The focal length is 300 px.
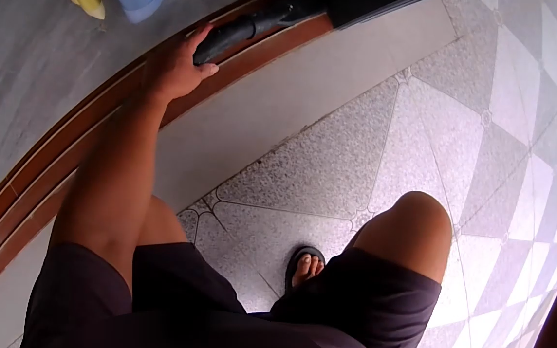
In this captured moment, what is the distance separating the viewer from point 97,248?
0.785 ft

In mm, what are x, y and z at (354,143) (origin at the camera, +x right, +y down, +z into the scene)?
(187, -76, 726)

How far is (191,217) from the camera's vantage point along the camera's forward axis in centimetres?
64.6

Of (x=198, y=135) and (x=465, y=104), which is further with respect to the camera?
(x=465, y=104)

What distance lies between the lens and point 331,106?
68.5 cm

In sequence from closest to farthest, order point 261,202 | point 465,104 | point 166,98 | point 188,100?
point 166,98
point 188,100
point 261,202
point 465,104

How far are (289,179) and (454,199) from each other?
59.5 cm

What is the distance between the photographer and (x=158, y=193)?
0.60 m

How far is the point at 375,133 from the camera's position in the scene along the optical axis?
737 mm

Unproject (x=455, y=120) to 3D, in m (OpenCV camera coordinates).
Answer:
(0.552, -0.174, 0.813)

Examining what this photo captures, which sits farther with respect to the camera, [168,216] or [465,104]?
[465,104]

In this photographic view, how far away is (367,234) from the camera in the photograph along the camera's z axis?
18.50 inches

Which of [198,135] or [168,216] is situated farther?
[198,135]

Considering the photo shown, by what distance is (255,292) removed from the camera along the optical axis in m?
0.74

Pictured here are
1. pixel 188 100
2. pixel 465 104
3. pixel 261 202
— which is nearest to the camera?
pixel 188 100

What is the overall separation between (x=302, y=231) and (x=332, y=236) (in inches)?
3.59

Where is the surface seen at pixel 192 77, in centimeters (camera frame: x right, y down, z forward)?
(-13.3, -14.9, 43.2)

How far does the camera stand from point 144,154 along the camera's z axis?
335 mm

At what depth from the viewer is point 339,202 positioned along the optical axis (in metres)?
0.75

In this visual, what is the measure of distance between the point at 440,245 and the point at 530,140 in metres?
1.05

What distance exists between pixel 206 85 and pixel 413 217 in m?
0.47

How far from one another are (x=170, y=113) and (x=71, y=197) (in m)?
0.37

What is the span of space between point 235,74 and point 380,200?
0.49 meters
